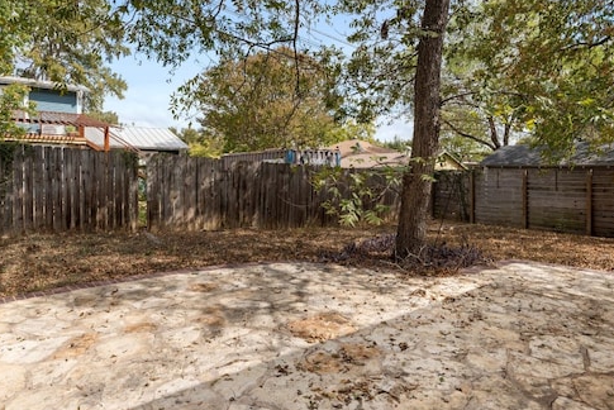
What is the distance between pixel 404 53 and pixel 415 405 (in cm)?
473

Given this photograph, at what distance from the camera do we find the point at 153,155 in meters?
7.02

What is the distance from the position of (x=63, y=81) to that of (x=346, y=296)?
3.96 metres

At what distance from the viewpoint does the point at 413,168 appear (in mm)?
4847

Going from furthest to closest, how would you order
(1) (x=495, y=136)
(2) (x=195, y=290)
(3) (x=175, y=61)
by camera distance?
(1) (x=495, y=136) → (3) (x=175, y=61) → (2) (x=195, y=290)

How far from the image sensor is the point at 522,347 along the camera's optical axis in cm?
272

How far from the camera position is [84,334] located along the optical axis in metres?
2.79

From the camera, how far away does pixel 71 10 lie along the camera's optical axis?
388 cm

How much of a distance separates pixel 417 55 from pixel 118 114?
127 feet

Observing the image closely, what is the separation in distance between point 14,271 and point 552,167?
10452 mm

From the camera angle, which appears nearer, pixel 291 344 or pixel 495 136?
pixel 291 344

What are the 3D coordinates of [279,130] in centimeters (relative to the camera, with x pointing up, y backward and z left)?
(345, -1800, 128)

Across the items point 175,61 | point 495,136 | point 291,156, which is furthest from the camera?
point 495,136

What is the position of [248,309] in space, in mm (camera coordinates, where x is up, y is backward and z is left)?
(-876, -3378, 491)

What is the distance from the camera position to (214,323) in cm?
306

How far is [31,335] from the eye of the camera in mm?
2754

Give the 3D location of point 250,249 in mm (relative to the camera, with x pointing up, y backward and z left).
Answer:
(-667, -5976, 857)

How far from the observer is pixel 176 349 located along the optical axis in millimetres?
2588

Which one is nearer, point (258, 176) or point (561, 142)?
point (561, 142)

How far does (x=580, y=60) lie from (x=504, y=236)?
3.63 m

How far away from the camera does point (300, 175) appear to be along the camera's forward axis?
347 inches

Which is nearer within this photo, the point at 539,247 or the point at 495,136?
the point at 539,247

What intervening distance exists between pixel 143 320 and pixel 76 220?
4.28 meters
